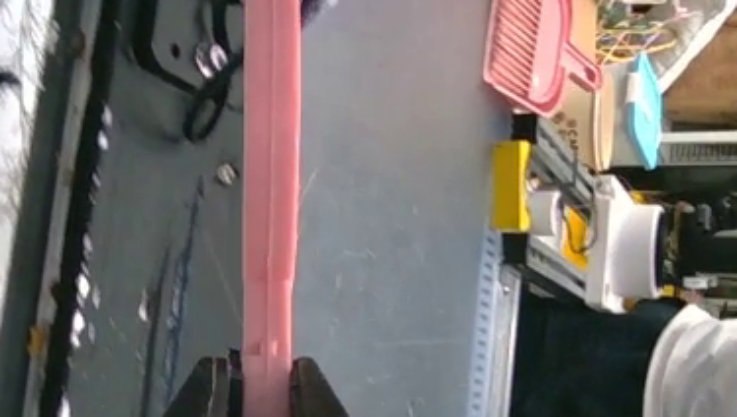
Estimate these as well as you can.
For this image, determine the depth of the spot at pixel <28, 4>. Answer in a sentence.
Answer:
The picture puts the spot at pixel <28, 4> at a depth of 295 millimetres.
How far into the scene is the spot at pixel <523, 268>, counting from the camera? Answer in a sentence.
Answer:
From the lens, the spot at pixel <523, 268> is about 787 millimetres away.
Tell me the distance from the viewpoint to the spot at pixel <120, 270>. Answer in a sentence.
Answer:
From the lens, the spot at pixel <120, 270> is about 335 millimetres away.
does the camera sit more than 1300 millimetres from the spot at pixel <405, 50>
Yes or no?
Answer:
no
